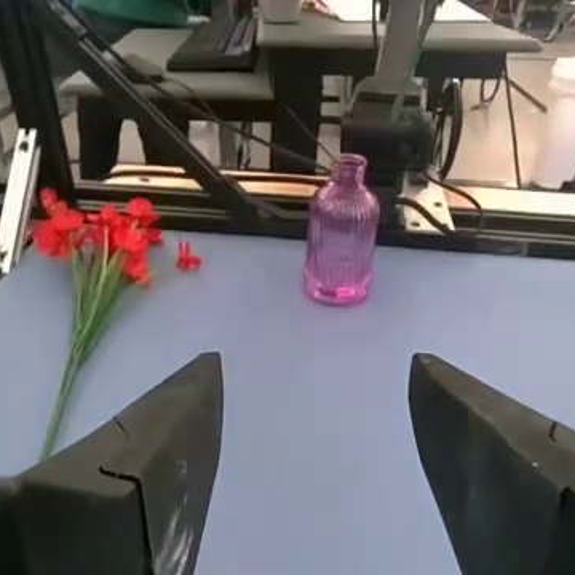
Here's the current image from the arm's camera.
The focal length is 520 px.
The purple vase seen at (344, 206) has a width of 58 mm.
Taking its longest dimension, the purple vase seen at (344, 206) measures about 132 mm.
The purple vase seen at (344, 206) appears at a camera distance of 426 mm.
